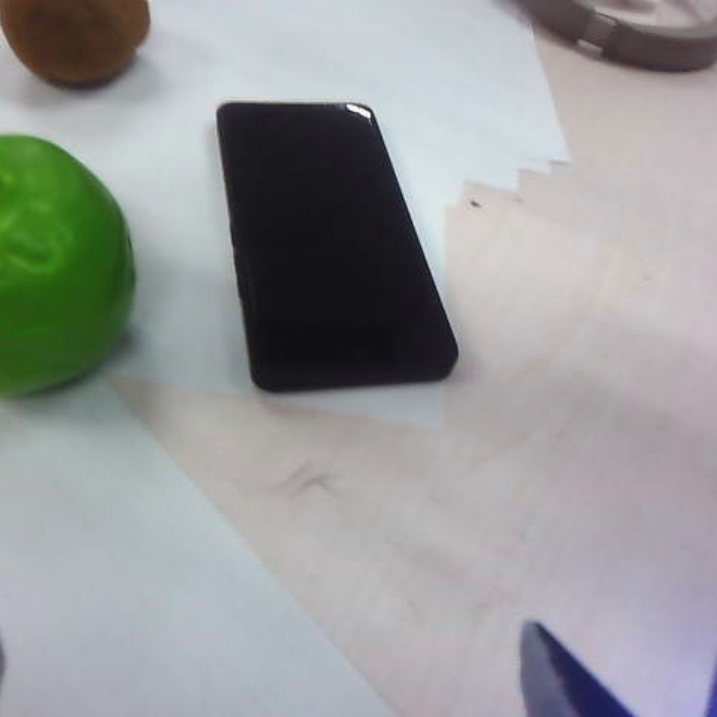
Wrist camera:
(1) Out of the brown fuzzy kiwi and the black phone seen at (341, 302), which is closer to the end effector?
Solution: black phone
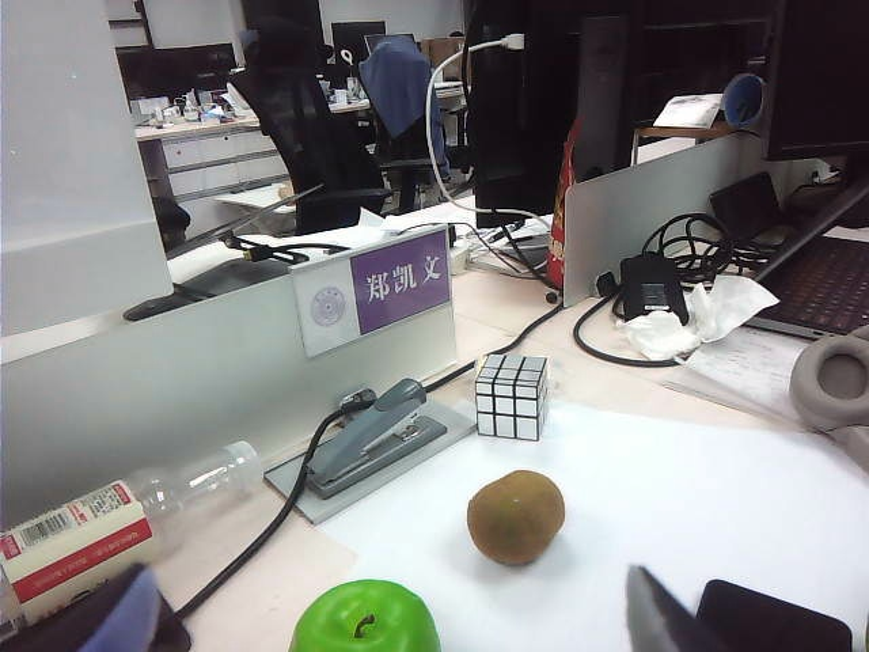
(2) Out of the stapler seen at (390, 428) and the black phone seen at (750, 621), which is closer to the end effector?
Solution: black phone
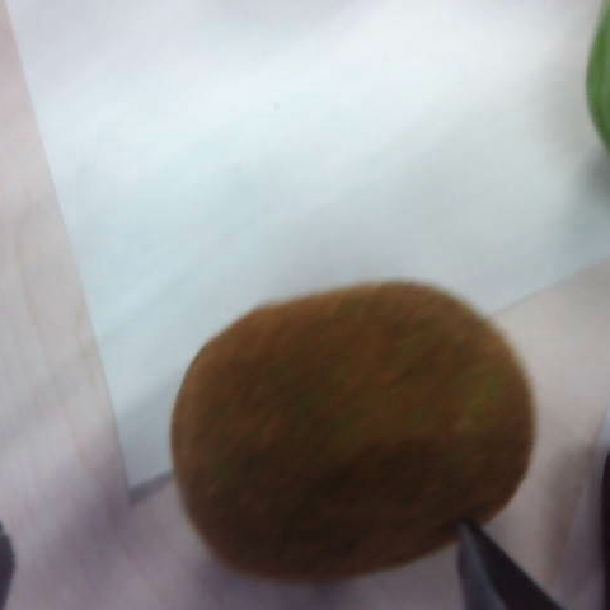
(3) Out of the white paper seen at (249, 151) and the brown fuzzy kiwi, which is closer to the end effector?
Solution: brown fuzzy kiwi
